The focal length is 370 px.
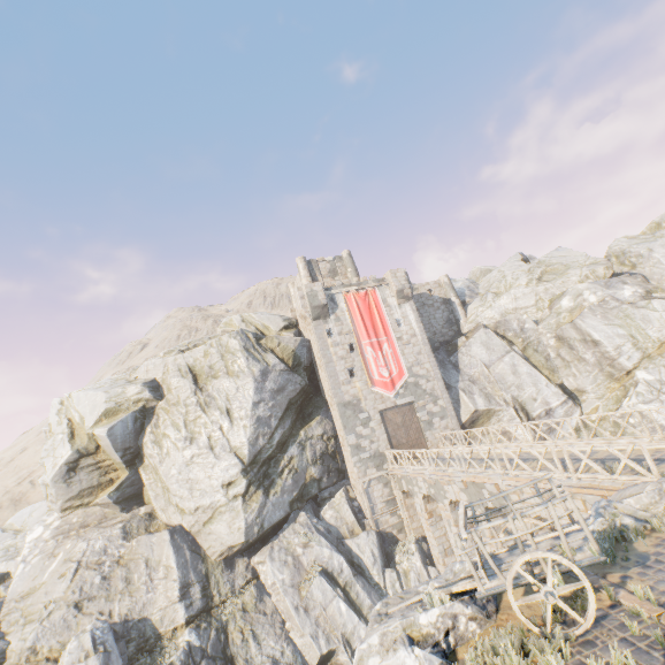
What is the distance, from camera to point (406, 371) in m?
28.8

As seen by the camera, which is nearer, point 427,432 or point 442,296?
point 427,432

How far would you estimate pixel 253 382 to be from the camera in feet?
84.4

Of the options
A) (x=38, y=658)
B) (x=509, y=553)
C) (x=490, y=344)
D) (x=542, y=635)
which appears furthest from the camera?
(x=490, y=344)

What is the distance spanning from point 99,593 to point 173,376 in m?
13.0

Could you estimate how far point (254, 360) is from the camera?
26911 mm

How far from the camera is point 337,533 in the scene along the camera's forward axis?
24159 mm

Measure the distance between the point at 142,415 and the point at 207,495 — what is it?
787cm

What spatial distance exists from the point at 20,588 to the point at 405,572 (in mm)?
21721

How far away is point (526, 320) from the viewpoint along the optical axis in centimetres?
3248

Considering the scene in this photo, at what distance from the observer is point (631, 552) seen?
23.7 feet

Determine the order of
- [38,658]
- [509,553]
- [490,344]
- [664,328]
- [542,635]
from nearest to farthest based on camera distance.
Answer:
[542,635], [509,553], [38,658], [664,328], [490,344]

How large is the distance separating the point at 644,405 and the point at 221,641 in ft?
93.0

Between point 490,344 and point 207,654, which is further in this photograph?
point 490,344

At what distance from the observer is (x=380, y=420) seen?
27.2 meters

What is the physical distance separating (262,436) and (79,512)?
13223 millimetres

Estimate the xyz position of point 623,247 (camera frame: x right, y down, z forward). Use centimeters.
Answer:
(2377, -692, 2974)

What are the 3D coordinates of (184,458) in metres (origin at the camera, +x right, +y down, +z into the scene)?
(-9.55, 8.13, 24.08)

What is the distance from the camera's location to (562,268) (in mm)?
34004

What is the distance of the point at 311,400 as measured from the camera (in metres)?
28.7

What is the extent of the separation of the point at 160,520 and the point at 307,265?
23.3 meters

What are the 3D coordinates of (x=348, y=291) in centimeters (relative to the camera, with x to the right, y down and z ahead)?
(127, -332, 2985)

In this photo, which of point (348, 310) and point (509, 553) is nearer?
point (509, 553)
